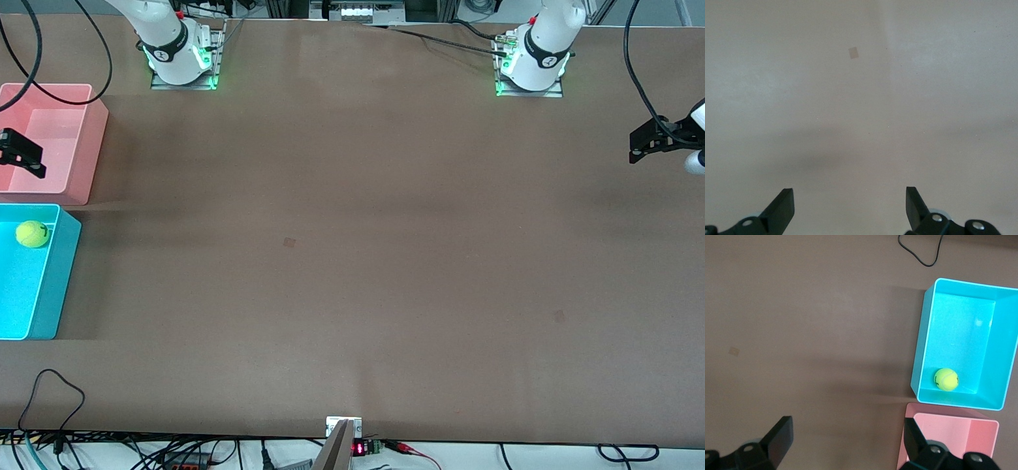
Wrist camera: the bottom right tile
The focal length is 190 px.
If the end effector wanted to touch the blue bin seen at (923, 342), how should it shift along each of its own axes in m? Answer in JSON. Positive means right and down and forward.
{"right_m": 0.180, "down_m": -0.047, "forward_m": 0.359}

